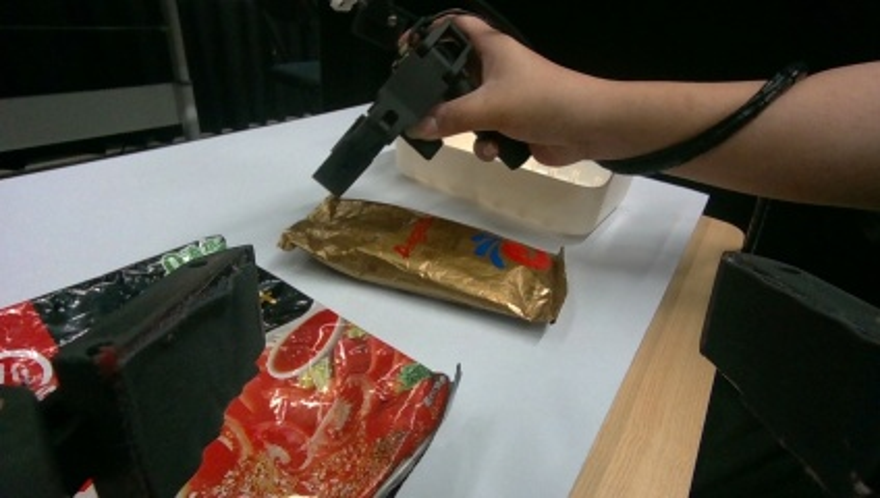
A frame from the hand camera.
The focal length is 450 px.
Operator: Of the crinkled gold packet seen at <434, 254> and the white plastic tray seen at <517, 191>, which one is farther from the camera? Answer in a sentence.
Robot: Depth comparison of the white plastic tray seen at <517, 191> and the crinkled gold packet seen at <434, 254>: the farther is the white plastic tray.
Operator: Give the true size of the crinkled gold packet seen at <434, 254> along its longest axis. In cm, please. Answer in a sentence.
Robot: Along its longest axis, the crinkled gold packet seen at <434, 254> measures 19.3 cm.
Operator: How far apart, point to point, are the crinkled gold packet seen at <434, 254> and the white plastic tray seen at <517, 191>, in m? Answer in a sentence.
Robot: A straight line from the crinkled gold packet seen at <434, 254> to the white plastic tray seen at <517, 191> would be 0.126 m long.
